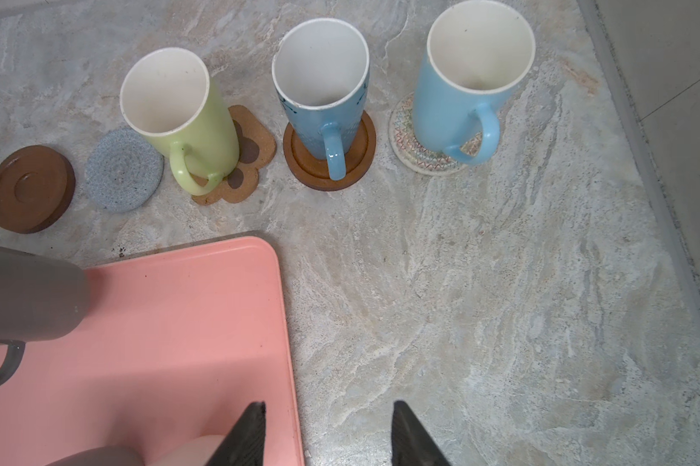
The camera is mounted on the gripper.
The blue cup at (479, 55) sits 12.6 in from the gripper's fingertips.
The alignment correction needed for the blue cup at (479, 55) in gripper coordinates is 6.0 in to the right and 4.8 in up.
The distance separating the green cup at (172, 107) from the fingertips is 12.5 in.
